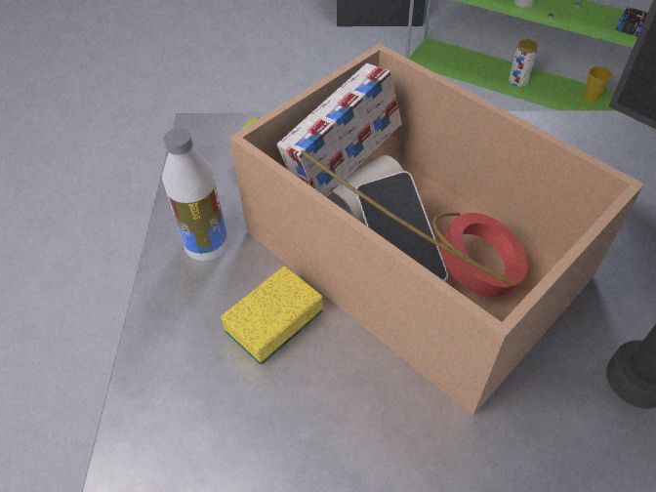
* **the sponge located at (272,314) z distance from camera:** 72.1 centimetres
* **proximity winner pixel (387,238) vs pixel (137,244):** pixel (387,238)
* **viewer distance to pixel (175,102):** 202.1 centimetres
